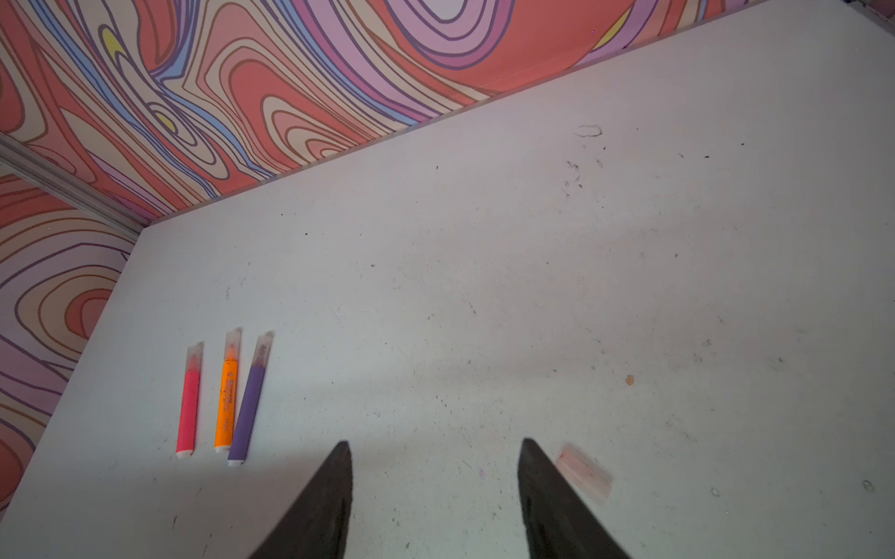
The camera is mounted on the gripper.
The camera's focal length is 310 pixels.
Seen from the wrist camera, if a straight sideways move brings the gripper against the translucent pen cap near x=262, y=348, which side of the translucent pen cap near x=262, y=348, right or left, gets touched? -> right
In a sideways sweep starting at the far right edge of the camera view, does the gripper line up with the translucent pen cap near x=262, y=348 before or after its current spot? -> after
